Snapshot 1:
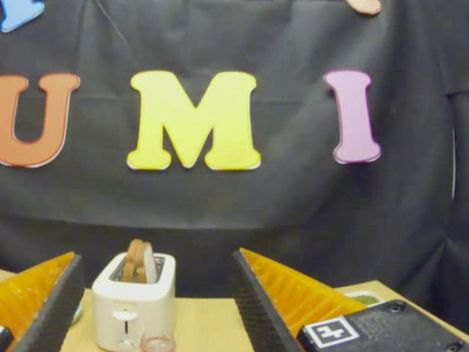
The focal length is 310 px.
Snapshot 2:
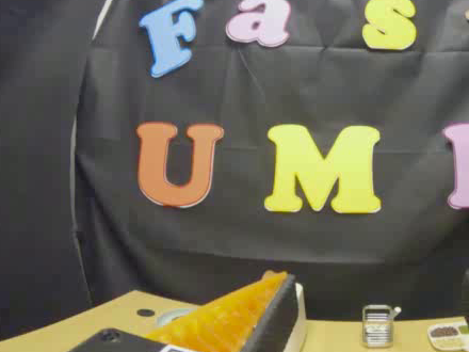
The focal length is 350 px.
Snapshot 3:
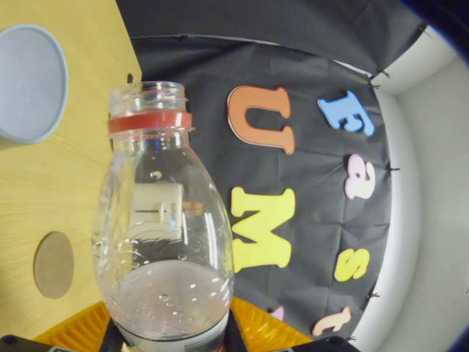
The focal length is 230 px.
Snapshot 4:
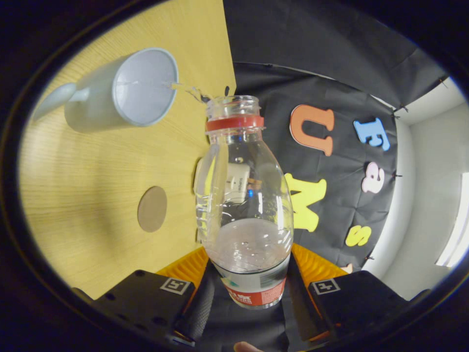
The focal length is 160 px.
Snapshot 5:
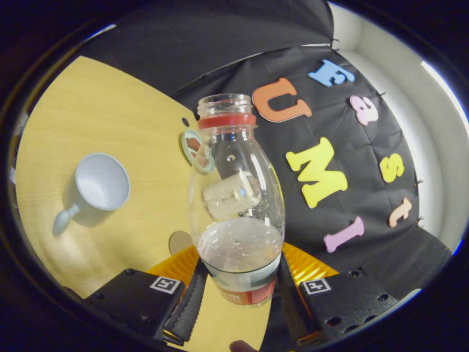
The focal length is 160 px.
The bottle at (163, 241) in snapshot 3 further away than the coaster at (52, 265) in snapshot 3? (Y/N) N
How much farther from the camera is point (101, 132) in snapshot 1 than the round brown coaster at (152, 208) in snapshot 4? 41.6 centimeters
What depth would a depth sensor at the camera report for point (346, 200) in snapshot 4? approx. 81.5 centimeters
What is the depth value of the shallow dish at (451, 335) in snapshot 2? approx. 63.9 centimeters
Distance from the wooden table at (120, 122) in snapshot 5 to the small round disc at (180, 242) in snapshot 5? approx. 38.9 centimeters
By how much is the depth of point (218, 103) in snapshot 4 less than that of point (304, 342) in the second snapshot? 68.1 centimeters
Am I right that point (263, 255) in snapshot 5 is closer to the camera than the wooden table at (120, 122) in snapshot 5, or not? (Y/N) Y
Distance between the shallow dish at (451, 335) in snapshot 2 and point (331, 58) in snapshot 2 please approx. 101.1 centimeters
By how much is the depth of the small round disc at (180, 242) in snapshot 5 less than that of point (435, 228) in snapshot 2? 54.9 centimeters
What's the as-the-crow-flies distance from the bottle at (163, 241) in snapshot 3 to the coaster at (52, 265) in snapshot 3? approx. 30.5 centimeters
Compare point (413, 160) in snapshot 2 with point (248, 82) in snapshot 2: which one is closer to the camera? point (413, 160) in snapshot 2
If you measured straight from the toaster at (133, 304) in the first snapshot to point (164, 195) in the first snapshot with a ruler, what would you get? approx. 39.4 centimeters
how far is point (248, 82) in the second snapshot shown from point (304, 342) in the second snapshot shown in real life approx. 90.6 centimeters
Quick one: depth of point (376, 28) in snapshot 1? approx. 86.9 centimeters
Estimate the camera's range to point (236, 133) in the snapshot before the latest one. approx. 8.3 centimeters
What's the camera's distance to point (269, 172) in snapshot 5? approx. 8.8 centimeters
